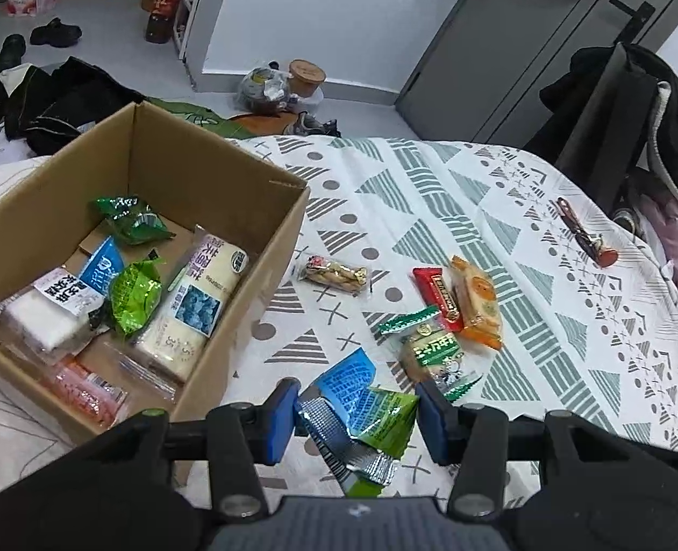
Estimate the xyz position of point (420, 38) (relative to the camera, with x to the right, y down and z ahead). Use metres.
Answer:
(0.325, -0.991, 1.434)

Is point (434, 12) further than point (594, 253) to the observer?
Yes

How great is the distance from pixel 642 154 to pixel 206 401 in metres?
1.12

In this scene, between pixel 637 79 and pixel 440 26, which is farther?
pixel 440 26

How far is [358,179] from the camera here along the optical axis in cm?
44.0

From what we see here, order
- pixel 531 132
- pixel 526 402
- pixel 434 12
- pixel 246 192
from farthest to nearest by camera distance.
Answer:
pixel 434 12 → pixel 531 132 → pixel 526 402 → pixel 246 192

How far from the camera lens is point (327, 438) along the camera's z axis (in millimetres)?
129

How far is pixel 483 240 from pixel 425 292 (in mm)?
155

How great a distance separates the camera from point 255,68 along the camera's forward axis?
1.26 metres

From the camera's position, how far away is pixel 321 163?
1.391 feet

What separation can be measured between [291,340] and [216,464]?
223mm

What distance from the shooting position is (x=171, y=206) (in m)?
0.30

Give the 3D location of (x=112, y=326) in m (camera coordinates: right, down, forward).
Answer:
(-0.149, 0.031, 0.230)

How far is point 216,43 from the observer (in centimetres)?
111.1

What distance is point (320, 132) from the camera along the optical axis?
1.11 m

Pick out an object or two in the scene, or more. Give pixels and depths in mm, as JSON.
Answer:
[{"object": "green cracker packet", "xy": [431, 351], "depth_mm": 302}, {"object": "patterned cloth", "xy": [549, 322], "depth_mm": 417}, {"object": "orange packet", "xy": [475, 300], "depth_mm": 353}, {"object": "red bar", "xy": [437, 293], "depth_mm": 363}, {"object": "cardboard box", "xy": [254, 278], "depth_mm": 201}, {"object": "gold candy", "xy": [335, 274], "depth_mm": 326}]

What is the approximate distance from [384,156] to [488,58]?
3.808ft

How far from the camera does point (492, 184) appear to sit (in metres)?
0.57
